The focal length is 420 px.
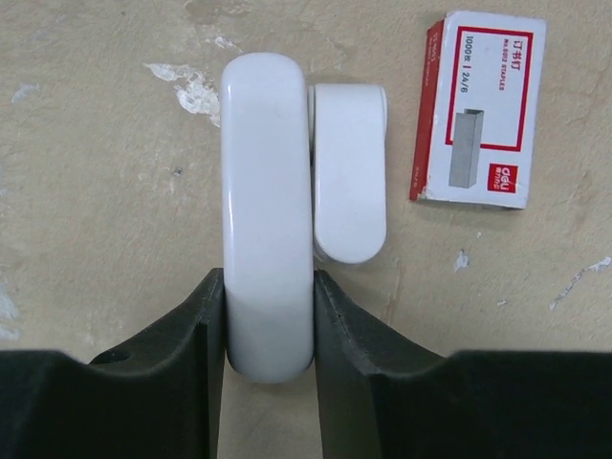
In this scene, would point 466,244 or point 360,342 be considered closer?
point 360,342

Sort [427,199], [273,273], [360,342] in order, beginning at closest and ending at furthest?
1. [360,342]
2. [273,273]
3. [427,199]

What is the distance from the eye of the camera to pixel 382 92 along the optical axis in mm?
139

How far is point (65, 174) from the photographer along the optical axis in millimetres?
164

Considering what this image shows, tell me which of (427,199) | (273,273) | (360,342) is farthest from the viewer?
(427,199)

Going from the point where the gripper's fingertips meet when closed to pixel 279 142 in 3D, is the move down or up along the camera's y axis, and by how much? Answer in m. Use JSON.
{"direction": "up", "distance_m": 0.044}

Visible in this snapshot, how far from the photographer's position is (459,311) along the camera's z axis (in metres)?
0.168

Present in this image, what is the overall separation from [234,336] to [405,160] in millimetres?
96

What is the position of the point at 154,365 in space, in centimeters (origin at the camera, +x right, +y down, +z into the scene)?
(-2.4, 2.2, 6.4)

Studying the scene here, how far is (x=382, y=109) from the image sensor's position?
0.137 meters

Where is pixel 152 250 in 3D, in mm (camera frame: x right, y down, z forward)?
(-63, 8, 165)

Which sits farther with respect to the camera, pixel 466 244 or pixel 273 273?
pixel 466 244

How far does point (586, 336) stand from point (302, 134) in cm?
13.9

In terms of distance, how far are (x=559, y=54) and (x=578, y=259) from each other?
0.265 ft

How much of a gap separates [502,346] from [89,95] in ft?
0.641

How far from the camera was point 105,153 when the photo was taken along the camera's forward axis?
0.540 feet

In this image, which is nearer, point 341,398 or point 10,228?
point 341,398

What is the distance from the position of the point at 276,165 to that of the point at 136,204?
2.85 inches

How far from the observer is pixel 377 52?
0.169 m

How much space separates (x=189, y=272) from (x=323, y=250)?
0.064 metres

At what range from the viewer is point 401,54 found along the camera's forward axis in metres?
0.169

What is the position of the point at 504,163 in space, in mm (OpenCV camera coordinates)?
(71, -23, 154)

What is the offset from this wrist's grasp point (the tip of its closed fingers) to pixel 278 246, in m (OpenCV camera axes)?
(0.004, -0.013, -0.024)

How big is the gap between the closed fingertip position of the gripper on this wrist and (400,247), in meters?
0.054

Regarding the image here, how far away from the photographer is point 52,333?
0.535 feet

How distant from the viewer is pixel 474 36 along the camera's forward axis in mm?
153

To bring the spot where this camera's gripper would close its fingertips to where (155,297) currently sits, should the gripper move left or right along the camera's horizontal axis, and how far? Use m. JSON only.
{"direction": "left", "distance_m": 0.049}
